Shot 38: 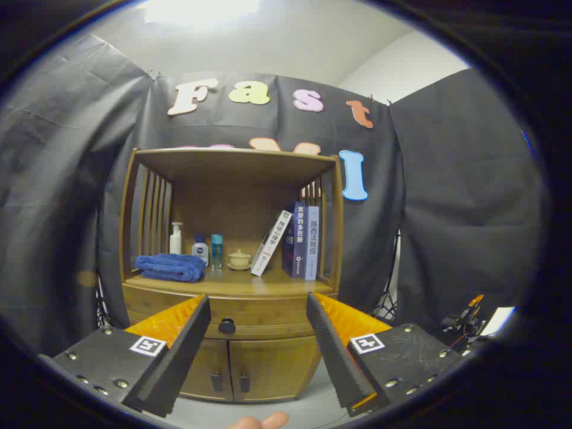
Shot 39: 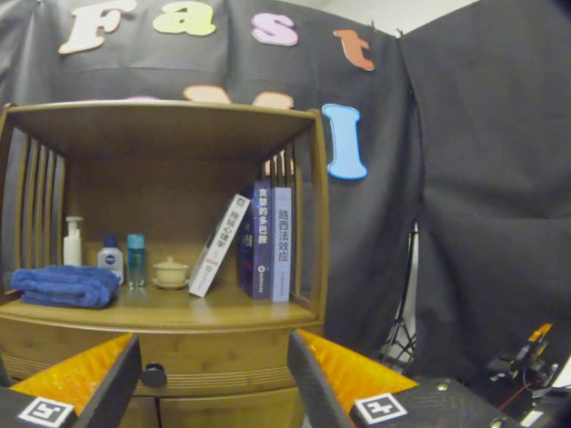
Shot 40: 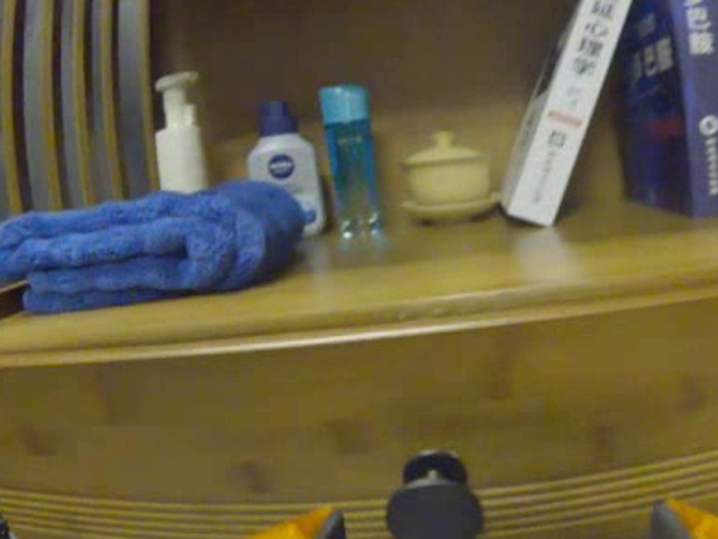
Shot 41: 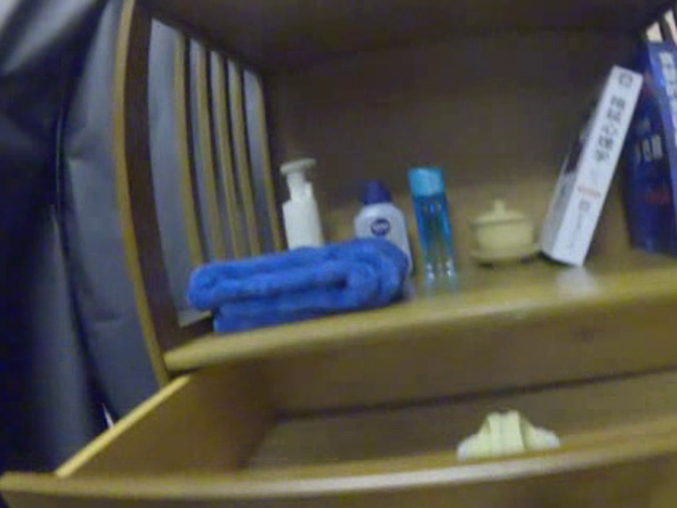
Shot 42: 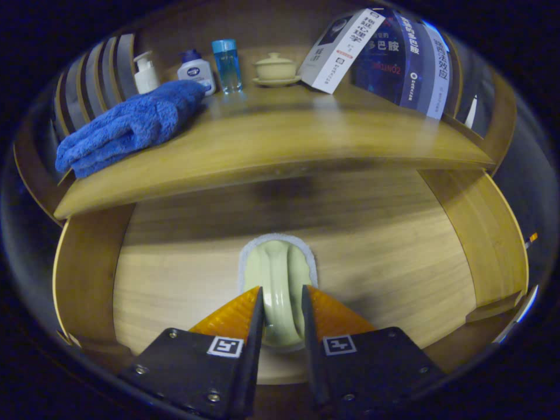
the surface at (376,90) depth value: 23 cm
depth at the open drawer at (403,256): 18 cm
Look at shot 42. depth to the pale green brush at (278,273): 13 cm
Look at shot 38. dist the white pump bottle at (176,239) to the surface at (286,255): 41 cm
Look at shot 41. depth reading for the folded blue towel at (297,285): 42 cm
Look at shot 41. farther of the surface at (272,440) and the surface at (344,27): the surface at (344,27)
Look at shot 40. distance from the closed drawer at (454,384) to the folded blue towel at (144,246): 19 cm
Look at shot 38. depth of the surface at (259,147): 85 cm
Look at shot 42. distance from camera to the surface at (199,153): 12 cm
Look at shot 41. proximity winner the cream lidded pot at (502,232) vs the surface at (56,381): the cream lidded pot at (502,232)
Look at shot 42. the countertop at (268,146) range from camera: 12 cm
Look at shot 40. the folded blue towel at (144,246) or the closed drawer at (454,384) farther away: the folded blue towel
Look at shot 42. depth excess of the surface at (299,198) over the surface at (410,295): 9 cm
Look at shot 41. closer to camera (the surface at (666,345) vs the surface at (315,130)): the surface at (666,345)
